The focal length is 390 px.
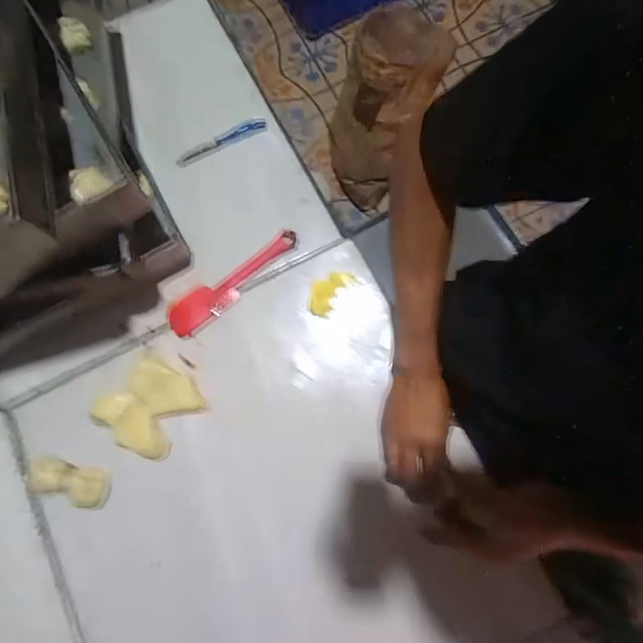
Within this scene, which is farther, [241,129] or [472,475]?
[241,129]

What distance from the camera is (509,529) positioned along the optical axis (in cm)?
42.2

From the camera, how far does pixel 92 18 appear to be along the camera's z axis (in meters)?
0.528

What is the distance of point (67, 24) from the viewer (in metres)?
0.532

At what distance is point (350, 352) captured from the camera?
0.493m

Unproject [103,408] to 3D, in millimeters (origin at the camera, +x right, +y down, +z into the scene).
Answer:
(-263, 105, 475)

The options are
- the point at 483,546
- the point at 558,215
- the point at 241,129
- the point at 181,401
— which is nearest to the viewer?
the point at 558,215

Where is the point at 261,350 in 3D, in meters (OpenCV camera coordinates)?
(-0.076, 0.037, 0.502)

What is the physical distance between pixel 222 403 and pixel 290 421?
0.089 metres

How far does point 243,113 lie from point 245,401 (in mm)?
448

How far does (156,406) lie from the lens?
0.483 m

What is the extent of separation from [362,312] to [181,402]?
0.251m

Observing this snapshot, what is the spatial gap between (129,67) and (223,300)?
36.7 cm

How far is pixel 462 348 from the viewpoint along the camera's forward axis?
0.482 meters

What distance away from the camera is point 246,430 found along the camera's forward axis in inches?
19.09

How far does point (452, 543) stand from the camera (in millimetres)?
431

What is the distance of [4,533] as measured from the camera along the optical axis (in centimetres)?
46.4

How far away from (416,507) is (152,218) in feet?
1.612

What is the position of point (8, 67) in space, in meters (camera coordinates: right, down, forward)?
(-0.309, -0.251, 0.390)

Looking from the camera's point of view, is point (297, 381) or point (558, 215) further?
point (297, 381)

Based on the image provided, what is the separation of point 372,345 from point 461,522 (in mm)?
220

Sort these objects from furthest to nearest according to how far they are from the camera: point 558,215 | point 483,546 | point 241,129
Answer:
point 241,129
point 483,546
point 558,215

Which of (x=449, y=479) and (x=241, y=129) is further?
(x=241, y=129)
